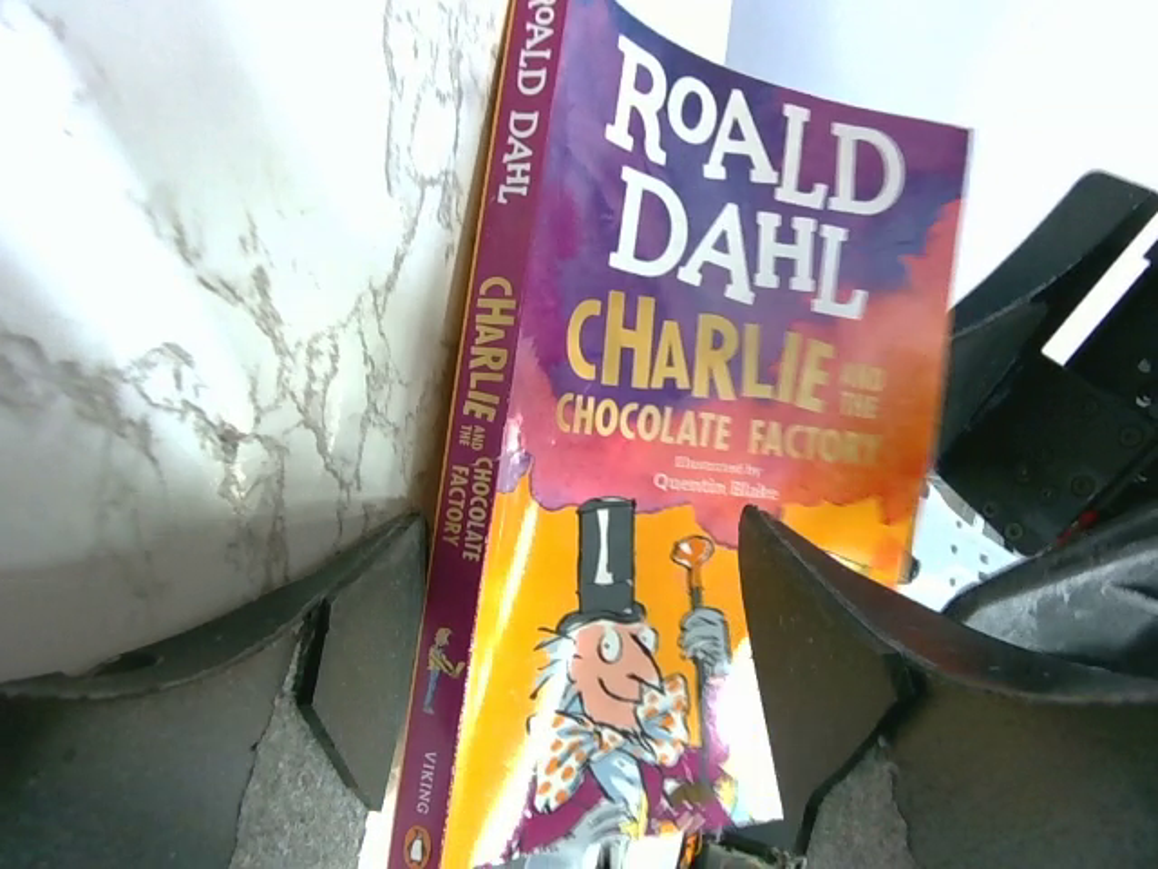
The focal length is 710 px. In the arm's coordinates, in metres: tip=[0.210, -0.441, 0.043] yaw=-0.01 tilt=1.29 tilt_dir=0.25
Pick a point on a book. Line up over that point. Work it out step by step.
Book: at (706, 330)
Where the gripper would land: (527, 514)
Gap right in the picture ≈ 0.052 m
Gap up in the picture ≈ 0.023 m
Picture right, in the arm's axes = (cos(yaw), sin(yaw)) = (cos(-0.01), sin(-0.01)) = (1.000, -0.010)
Picture up, in the arm's axes = (-sin(yaw), cos(yaw)) = (0.010, 1.000)
Move = gap right × picture right + gap up × picture up = 0.052 × (1.000, -0.010) + 0.023 × (0.010, 1.000) = (0.052, 0.022) m
Goal = tip + move = (0.210, -0.441) + (0.052, 0.022) = (0.262, -0.419) m
Distance to move = √(0.052² + 0.022²) = 0.056 m
Lined up before moving (within 0.02 m)? 0.056 ≥ 0.02, so no
